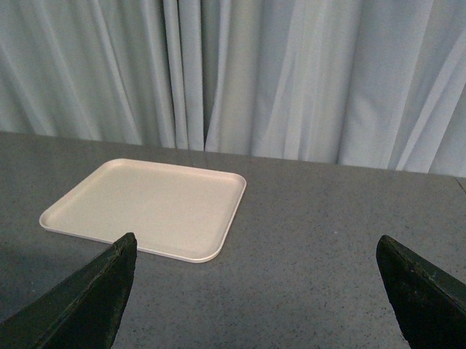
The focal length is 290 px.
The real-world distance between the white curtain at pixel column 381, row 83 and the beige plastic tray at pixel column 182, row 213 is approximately 40.1 cm.
